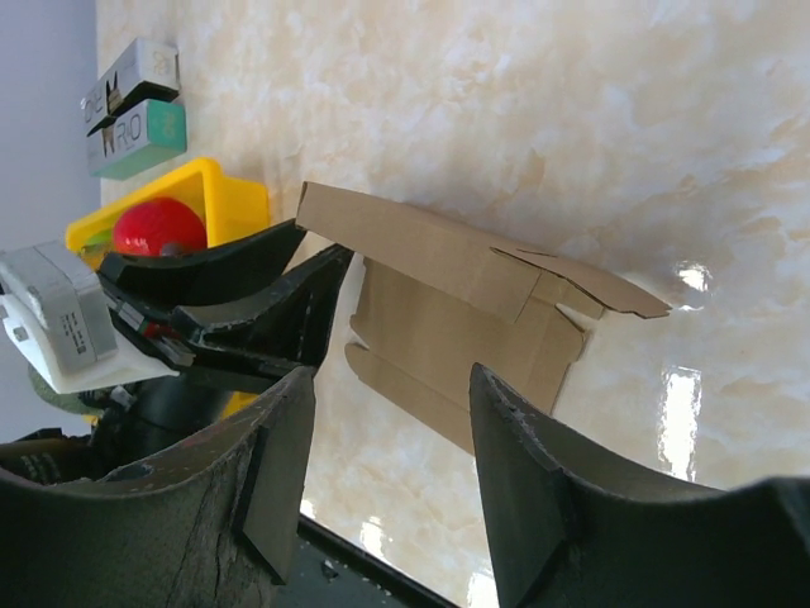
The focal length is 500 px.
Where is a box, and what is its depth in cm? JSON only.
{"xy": [147, 136], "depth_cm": 49.9}
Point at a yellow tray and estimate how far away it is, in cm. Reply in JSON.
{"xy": [232, 205], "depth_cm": 40.1}
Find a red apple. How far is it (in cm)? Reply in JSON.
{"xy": [158, 227], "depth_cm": 43.1}
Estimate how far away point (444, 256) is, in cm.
20.5
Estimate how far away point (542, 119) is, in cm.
26.8
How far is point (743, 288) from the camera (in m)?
0.212
